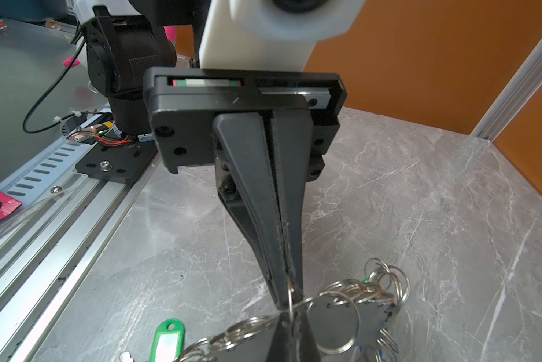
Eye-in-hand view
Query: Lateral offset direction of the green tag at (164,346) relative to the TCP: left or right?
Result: left
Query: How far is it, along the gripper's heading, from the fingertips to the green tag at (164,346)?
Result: 2.4 in
